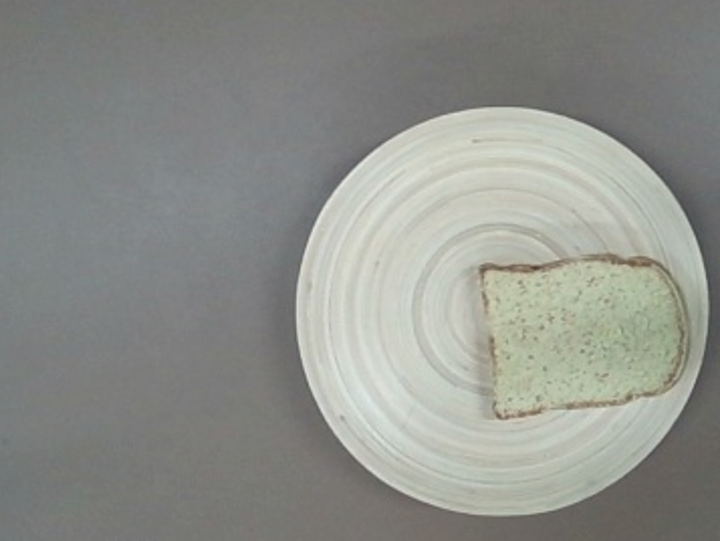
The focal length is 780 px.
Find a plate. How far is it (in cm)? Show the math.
Location: (481, 186)
Endpoints: (297, 311), (706, 311)
Apparent span = 706 − 297 = 409 px
Real span ≈ 30.4 cm
Depth = focal length × real span ÷ apparent span = 780 × 30.4 ÷ 409 = 58.0 cm
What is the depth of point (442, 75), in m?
0.593
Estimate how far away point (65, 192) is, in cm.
60.7
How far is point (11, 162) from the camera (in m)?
0.605
